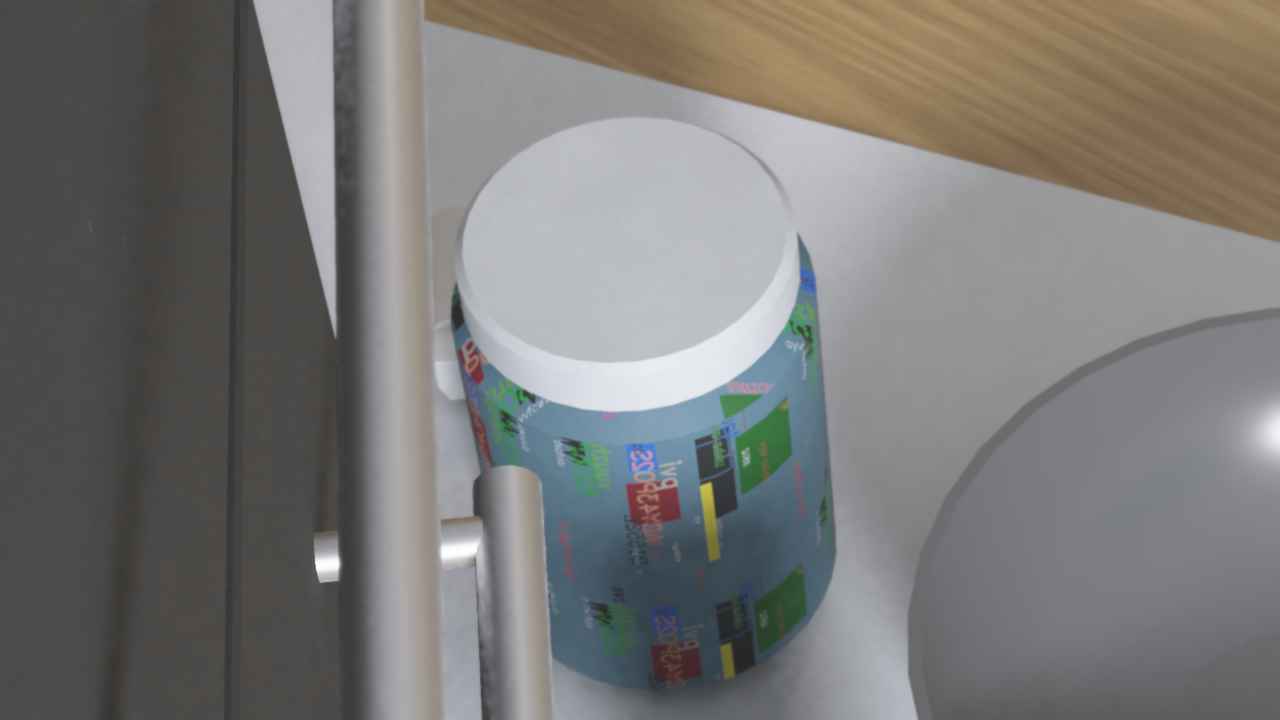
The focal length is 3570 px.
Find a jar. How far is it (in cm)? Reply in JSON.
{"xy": [653, 394], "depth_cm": 71.5}
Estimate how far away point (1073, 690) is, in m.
0.775
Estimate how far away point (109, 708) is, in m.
0.371
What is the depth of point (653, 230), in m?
0.731
